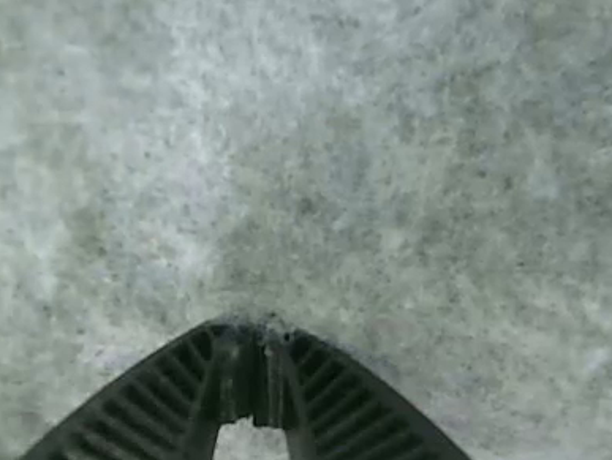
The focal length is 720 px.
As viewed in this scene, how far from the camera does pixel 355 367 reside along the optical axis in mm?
112

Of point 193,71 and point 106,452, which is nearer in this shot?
point 106,452

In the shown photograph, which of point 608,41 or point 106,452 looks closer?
point 106,452

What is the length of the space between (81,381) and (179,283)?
0.083 feet

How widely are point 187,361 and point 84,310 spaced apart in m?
0.021

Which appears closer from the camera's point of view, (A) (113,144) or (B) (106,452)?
(B) (106,452)

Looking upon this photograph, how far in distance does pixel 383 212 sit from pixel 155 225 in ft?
0.124

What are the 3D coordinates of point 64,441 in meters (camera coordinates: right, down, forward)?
(-0.030, 0.026, 0.089)

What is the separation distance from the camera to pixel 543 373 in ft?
0.419

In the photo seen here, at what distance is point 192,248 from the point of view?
120 millimetres

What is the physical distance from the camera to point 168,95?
113 mm

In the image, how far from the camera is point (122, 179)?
4.55 inches

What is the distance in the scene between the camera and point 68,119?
112 mm

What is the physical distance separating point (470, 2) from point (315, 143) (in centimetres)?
3.3

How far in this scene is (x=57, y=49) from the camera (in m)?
0.109

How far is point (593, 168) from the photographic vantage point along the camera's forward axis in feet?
0.395

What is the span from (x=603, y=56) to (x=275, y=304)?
0.220 ft

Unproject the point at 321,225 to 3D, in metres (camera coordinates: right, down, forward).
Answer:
(0.003, -0.001, 0.120)

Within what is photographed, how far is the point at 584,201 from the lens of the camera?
121mm

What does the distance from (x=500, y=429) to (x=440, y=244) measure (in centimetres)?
3.6

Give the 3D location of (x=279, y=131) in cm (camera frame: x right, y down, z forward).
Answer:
(-0.4, -1.6, 11.5)
